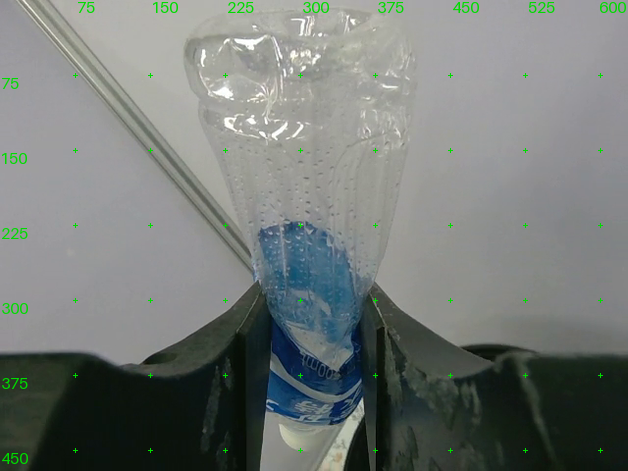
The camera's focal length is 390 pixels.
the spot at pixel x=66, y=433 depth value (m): 0.032
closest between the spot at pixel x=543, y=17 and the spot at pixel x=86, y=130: spot at pixel x=543, y=17
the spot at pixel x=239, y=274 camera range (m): 0.750
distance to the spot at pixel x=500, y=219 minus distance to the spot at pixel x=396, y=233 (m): -0.101
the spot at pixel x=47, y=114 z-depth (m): 0.573
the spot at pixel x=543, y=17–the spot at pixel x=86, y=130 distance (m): 0.626
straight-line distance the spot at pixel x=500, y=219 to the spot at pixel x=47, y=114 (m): 0.644
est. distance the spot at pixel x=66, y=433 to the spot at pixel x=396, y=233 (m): 0.464
